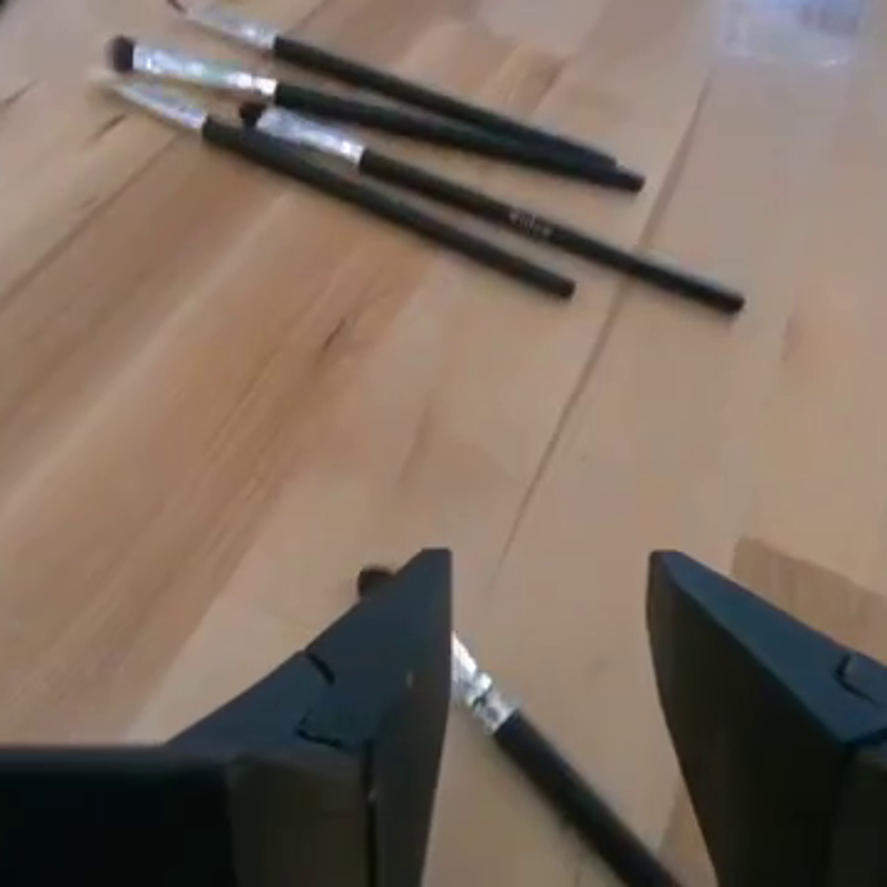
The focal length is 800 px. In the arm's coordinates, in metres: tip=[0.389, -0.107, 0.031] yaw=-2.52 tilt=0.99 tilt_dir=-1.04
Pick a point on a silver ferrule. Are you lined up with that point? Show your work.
Silver ferrule: at (474, 691)
Going straight down, the gripper lands at: (511, 691)
Offset right in the image ≈ -0.007 m
Offset up in the image ≈ -0.001 m
Image right, in the arm's axes = (cos(yaw), sin(yaw)) = (cos(-2.52), sin(-2.52)) = (-0.813, -0.582)
Image up, in the arm's axes = (-sin(yaw), cos(yaw)) = (0.582, -0.813)
Move = offset right · image right + offset up · image up = -0.007 · (-0.813, -0.582) + (-0.001) · (0.582, -0.813) = (0.005, 0.005) m
Target = tip + move = (0.389, -0.107) + (0.005, 0.005) = (0.394, -0.102) m
Distance to move = √(0.005² + 0.005²) = 0.007 m
Lined up (within 0.02 m)? 0.007 < 0.02, so yes
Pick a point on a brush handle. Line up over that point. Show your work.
Brush handle: at (235, 139)
Going straight down, the gripper lands at: (511, 691)
Offset right in the image ≈ -0.071 m
Offset up in the image ≈ 0.137 m
Image right, in the arm's axes = (cos(yaw), sin(yaw)) = (cos(-2.52), sin(-2.52)) = (-0.813, -0.582)
Image up, in the arm's axes = (-sin(yaw), cos(yaw)) = (0.582, -0.813)
Move = offset right · image right + offset up · image up = -0.071 · (-0.813, -0.582) + 0.137 · (0.582, -0.813) = (0.137, -0.070) m
Target = tip + move = (0.389, -0.107) + (0.137, -0.070) = (0.526, -0.177) m
Distance to move = √(0.137² + (-0.070)²) = 0.154 m
Lined up before moving (within 0.02 m)? 0.154 ≥ 0.02, so no
